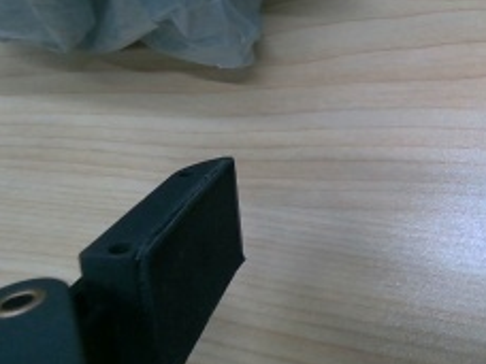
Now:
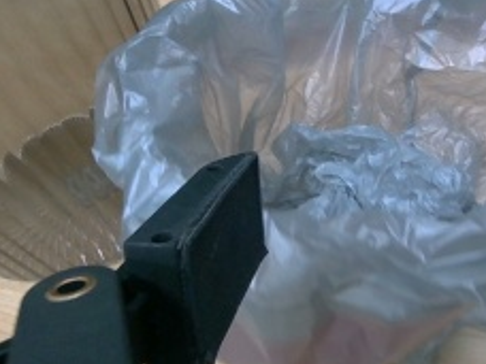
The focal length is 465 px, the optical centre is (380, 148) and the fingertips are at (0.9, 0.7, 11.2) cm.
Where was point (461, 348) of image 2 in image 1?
[304, 41]
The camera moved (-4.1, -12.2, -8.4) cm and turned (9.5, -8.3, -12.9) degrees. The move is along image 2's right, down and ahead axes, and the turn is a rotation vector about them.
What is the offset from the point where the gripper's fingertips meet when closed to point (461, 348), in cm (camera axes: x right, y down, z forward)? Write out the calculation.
Same point in image 1: (304, 41)
Lens distortion: small
With the camera's turn undone = (304, 41) rotated by (-9.5, 8.3, 12.9) degrees = (389, 114)
Parallax in y = 114 − 348 = -234 px
Pixels from centre = 114 − 148 = -34 px
Depth = (focal length × move down − pixels from centre × move ahead) ÷ parallax = (465 × (-12.2) − (-34) × (-8.4)) ÷ (-234) = (-5673 − 285.6) ÷ (-234) = -5958.6 ÷ (-234) = 25.5 cm
Right of the camera = (x − centre x) × depth ÷ focal length = (461 − 380) × 25.5 ÷ 465 = 4.4 cm
Down from the camera = (y − centre y) × depth ÷ focal length = (348 − 148) × 25.5 ÷ 465 = 11.0 cm
From the fingertips = (right, down, depth) − fingertips = (4.4, 11.0, 25.5) − (0.9, 0.7, 11.2) = (3.5, 10.3, 14.3) cm
Between the fingers? no
